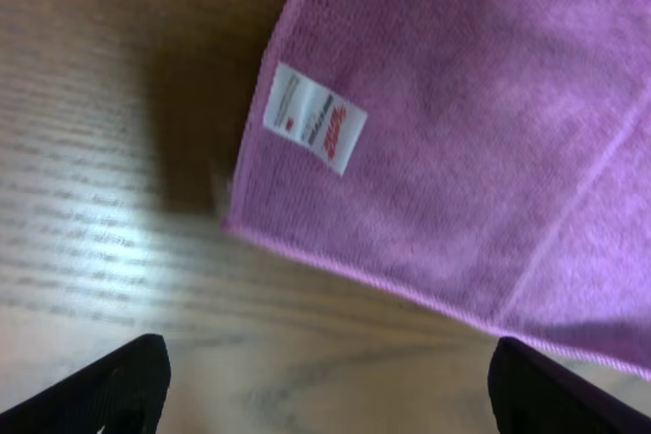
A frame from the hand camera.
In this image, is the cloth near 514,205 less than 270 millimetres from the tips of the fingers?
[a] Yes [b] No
a

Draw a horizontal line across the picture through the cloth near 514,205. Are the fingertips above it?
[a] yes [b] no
b

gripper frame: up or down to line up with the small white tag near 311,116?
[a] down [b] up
b

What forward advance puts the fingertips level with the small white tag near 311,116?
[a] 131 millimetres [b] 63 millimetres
b

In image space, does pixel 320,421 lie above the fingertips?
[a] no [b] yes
a

